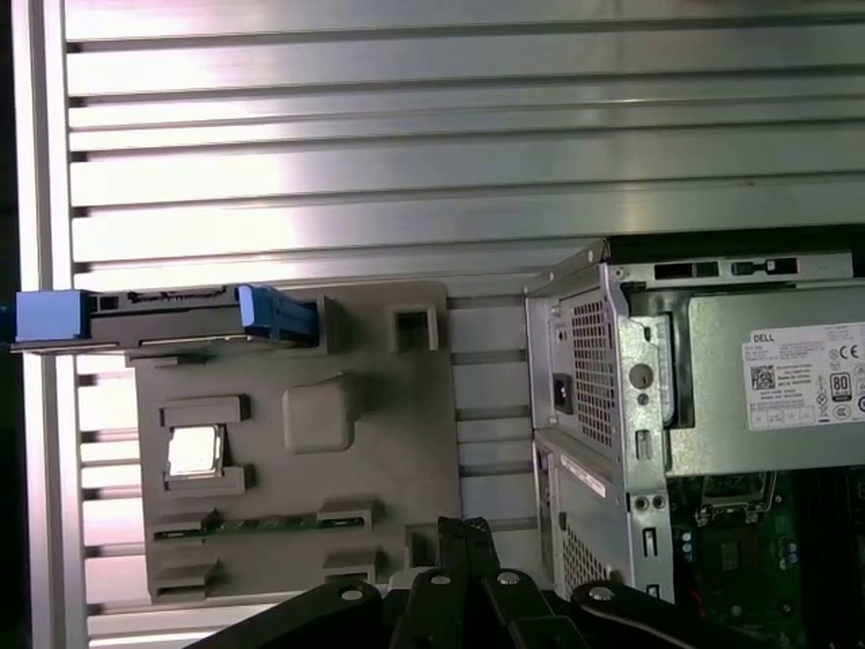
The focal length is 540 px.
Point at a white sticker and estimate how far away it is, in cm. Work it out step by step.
Pixel: (803, 371)
Opposite edges: (802, 328), (810, 425)
Span in the image = sqrt((810 - 802)**2 + (425 - 328)**2) = 97 px
Physical span ~ 4.2 cm
Depth = focal length * physical span / span in the image = 540 * 4.2 / 97 = 23.4 cm
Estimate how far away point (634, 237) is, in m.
0.215
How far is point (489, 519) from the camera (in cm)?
37.6
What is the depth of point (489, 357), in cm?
38.1
